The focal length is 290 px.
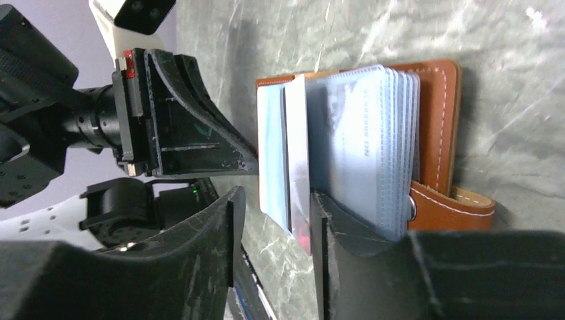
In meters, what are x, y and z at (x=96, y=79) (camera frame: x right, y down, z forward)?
(-0.366, -0.152, 0.549)

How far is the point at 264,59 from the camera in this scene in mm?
220

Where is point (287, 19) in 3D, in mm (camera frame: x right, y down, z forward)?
(0, -89, 184)

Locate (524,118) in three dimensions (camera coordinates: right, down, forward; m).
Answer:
(0.065, -0.011, 0.078)

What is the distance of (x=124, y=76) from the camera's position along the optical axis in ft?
0.710

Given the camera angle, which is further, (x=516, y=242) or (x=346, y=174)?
(x=346, y=174)

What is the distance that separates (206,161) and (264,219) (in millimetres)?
71

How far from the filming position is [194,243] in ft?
0.258

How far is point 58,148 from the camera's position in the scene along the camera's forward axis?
0.882 ft

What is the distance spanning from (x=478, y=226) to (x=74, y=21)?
2.119ft

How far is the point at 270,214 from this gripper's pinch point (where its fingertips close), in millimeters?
65

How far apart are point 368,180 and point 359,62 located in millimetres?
57

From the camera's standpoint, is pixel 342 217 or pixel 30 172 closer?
pixel 342 217

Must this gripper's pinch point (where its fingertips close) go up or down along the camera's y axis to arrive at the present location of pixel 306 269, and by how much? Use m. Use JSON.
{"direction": "down", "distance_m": 0.056}

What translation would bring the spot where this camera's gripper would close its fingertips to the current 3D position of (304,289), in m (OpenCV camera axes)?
(0.018, 0.073, 0.053)

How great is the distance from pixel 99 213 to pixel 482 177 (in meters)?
0.405

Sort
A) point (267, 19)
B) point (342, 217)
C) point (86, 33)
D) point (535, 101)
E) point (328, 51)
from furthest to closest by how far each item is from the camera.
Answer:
point (86, 33) > point (267, 19) > point (328, 51) > point (342, 217) > point (535, 101)

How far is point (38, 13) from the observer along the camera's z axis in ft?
1.543

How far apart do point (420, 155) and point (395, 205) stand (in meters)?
0.020

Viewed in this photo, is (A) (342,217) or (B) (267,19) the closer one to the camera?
(A) (342,217)

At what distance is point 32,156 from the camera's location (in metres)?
0.244

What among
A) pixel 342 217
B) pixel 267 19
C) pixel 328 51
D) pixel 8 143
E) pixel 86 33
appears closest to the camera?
pixel 342 217

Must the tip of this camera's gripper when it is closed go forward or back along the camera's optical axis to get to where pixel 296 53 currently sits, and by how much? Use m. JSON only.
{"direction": "forward", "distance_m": 0.029}

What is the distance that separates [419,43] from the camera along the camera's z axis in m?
0.104

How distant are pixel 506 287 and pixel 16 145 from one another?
1.099 feet

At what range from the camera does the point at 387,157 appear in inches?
3.91

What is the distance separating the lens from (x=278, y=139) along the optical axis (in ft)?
0.598
